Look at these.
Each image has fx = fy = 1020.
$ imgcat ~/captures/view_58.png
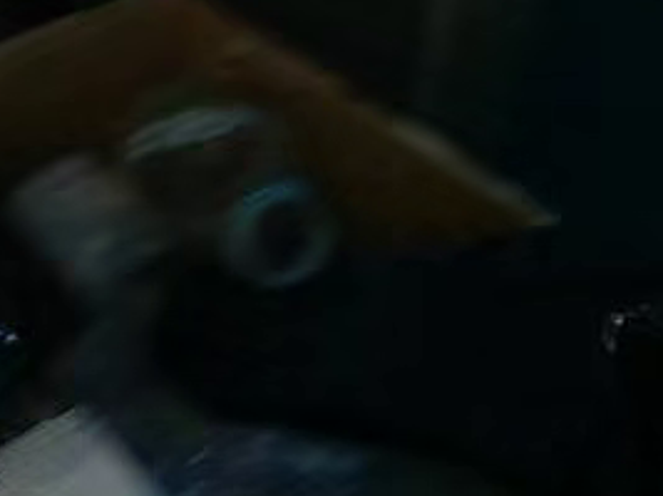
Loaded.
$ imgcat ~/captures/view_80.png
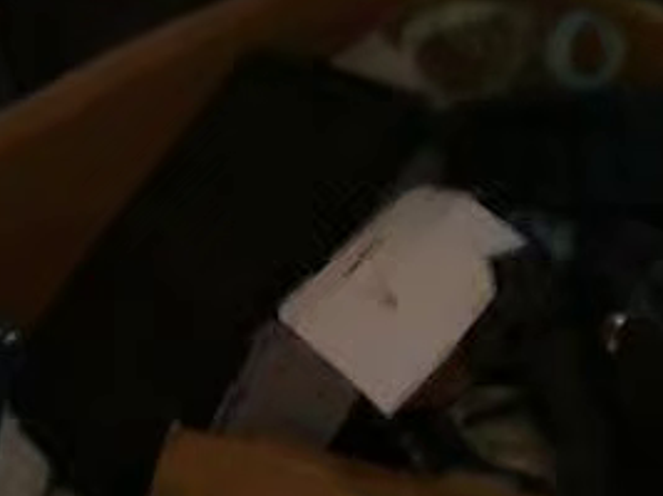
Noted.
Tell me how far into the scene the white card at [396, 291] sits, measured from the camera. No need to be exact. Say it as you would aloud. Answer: Three hundred fifty-three millimetres.
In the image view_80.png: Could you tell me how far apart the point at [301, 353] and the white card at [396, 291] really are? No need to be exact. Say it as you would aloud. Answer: Forty millimetres.
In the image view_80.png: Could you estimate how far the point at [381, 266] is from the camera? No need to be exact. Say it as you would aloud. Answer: Three hundred fifty-nine millimetres.
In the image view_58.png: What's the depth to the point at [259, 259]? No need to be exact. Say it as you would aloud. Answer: Three hundred seventy-six millimetres.
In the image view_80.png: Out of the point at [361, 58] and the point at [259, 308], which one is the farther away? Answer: The point at [361, 58].
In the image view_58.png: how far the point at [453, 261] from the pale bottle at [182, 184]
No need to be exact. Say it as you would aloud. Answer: One hundred nine millimetres.
